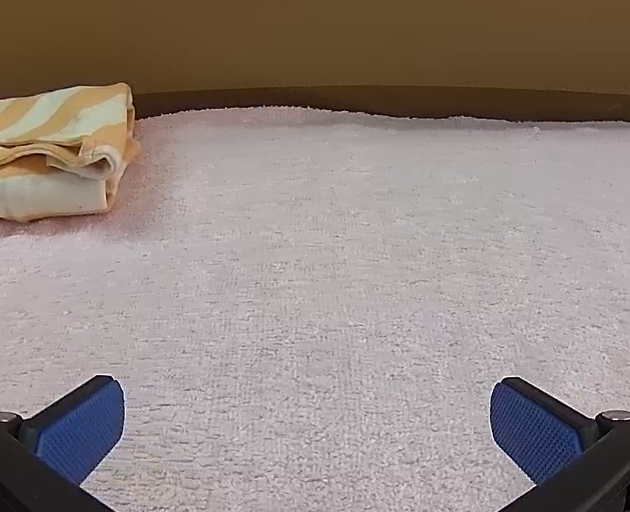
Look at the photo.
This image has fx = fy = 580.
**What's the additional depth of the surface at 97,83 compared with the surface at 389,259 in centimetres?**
It's 13.0cm deeper.

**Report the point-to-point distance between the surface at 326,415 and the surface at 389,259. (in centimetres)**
Roughly 9.5cm.

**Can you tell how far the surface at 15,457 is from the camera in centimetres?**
Depth: 7.6cm.

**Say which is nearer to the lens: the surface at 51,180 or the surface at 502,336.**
I'd say the surface at 502,336.

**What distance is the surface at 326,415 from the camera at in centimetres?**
That's 20.7cm.

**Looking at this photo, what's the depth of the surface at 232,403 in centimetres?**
The camera is 21.2cm from the surface at 232,403.

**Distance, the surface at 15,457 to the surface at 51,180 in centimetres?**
About 25.5cm, straight-line.

